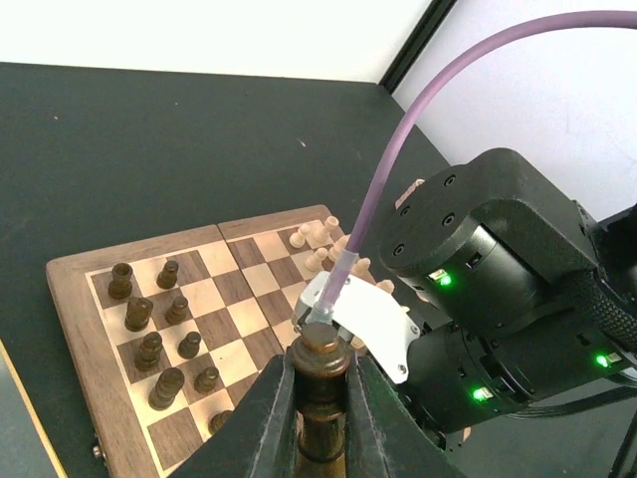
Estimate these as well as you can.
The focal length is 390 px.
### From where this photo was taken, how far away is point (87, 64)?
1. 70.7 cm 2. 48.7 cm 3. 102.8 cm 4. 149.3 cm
2

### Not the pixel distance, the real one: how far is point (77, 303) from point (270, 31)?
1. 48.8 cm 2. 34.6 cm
1

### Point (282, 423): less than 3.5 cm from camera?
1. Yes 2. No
2

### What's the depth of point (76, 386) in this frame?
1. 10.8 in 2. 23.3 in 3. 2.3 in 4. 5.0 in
1

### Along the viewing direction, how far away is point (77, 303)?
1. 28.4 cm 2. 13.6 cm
1

